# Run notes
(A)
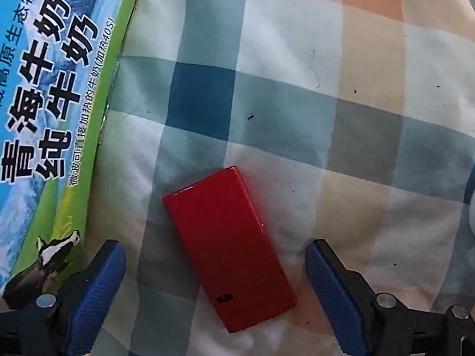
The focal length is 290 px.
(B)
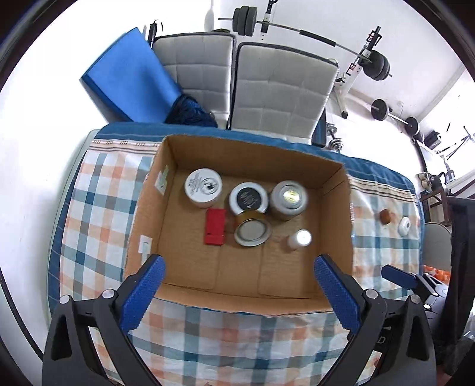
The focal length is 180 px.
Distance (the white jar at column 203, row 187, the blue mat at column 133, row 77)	55.4 centimeters
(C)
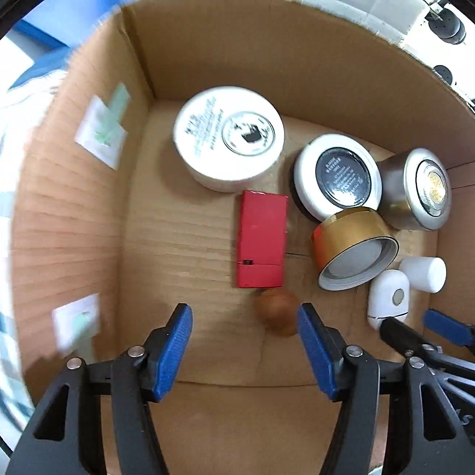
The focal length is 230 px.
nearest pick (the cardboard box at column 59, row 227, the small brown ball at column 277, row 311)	the cardboard box
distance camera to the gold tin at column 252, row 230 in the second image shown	32.2 centimeters
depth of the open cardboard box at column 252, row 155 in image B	31.7 centimeters
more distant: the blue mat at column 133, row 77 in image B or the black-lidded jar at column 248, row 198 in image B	the blue mat
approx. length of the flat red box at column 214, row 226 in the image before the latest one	6.9 centimeters
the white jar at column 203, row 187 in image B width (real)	7.1 centimeters
